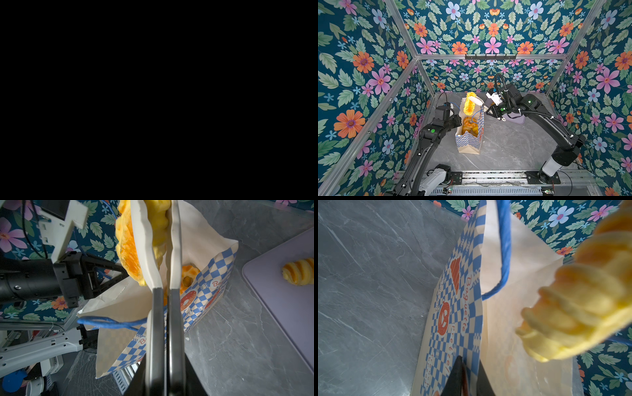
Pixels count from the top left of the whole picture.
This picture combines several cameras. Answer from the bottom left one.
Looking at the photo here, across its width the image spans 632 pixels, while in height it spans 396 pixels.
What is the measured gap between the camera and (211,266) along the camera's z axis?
0.158 metres

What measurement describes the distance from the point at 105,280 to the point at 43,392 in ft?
2.567

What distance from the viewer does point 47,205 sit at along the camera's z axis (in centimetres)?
14.4

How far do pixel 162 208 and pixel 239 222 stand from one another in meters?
0.474

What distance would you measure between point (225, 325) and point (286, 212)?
41.9cm

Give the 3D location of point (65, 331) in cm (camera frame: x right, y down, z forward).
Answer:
(-28.2, 9.8, 38.0)

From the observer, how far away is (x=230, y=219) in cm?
41.5

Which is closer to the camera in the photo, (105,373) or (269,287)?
(105,373)

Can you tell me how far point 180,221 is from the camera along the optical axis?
9.1 cm

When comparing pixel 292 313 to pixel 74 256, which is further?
pixel 292 313

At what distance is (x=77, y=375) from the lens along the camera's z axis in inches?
22.82

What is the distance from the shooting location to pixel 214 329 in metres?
0.368

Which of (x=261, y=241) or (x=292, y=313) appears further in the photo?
(x=261, y=241)

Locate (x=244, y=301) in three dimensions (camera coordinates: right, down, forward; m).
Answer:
(0.276, 0.010, 0.345)

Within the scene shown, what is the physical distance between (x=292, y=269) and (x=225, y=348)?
0.898 ft

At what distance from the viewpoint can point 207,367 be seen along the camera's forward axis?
357 millimetres

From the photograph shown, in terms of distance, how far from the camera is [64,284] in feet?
0.537
